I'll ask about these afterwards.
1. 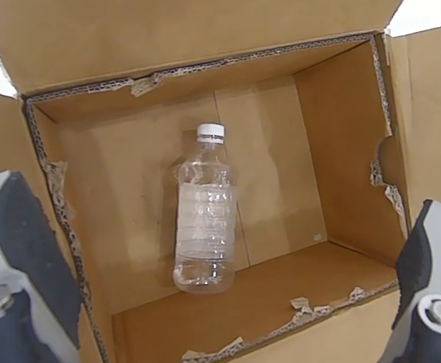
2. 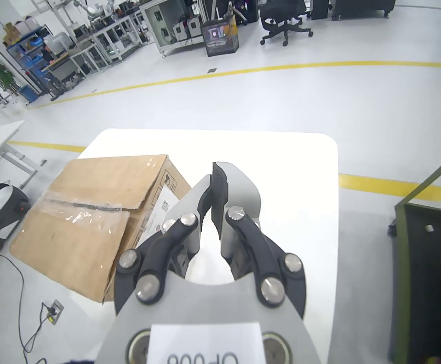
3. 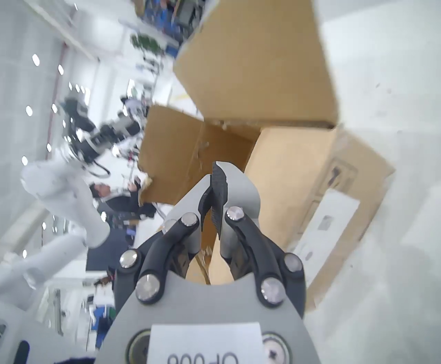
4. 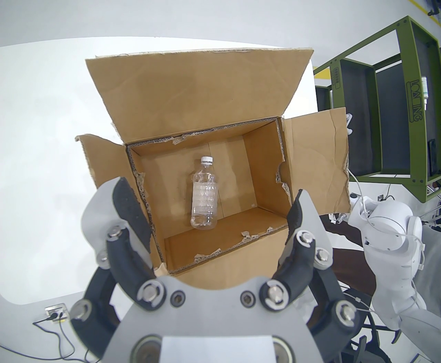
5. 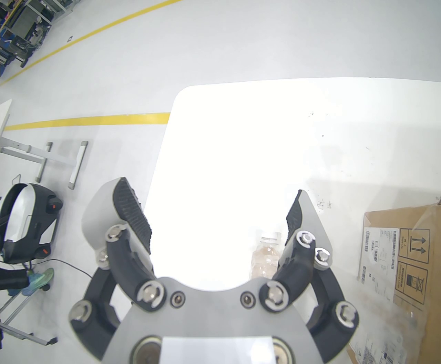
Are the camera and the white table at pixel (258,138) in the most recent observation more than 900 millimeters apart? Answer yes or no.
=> no
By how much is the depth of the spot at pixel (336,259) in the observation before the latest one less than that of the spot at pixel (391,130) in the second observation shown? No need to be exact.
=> 272 millimeters
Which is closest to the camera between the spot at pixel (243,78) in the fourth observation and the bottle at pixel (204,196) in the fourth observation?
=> the spot at pixel (243,78) in the fourth observation
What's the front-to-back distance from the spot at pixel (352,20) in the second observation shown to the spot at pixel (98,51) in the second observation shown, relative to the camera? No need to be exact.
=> ~1584 millimeters
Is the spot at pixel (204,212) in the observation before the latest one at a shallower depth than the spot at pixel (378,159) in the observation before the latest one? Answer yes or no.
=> yes
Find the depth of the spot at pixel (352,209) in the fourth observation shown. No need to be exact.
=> ~375 millimeters
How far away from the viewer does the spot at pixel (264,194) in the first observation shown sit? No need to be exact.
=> ~485 millimeters
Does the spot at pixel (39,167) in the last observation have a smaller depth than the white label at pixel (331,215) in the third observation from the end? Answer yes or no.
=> no
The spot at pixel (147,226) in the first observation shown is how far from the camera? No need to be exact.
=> ~438 millimeters
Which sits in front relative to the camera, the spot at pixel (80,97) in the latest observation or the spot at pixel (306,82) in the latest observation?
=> the spot at pixel (306,82) in the latest observation
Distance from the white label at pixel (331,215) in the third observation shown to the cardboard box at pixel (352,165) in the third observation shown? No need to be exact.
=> ~51 millimeters
